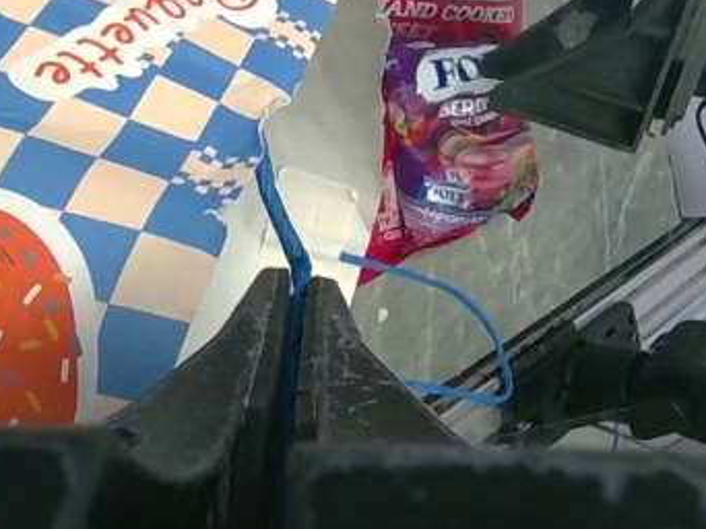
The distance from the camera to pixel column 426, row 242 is 0.545 m.
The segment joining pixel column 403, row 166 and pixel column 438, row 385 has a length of 0.184 m.
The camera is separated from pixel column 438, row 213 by 0.521 m.
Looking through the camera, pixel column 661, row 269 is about 0.824 m away.
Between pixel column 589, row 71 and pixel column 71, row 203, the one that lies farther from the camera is pixel column 589, row 71.
